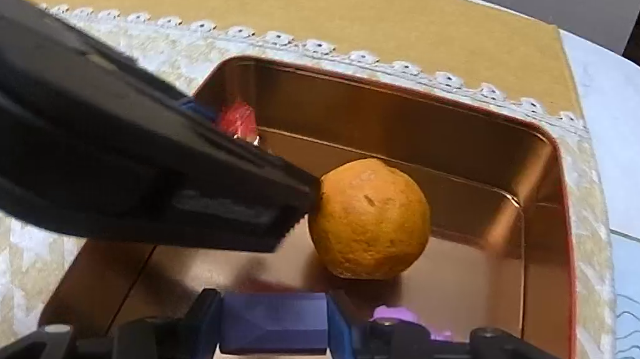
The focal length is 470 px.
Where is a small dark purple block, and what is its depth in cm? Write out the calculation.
Position in the image: (258, 322)
Edges: (273, 293), (273, 352)
Apparent size = 352 - 293 = 59 px
Actual size ≈ 1.7 cm
Depth = focal length * actual size / apparent size = 470 * 1.7 / 59 = 13.5 cm
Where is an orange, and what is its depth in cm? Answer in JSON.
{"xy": [369, 220], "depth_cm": 18.1}
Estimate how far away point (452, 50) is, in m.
0.365
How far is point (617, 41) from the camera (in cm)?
94.3
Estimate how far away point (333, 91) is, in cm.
24.1
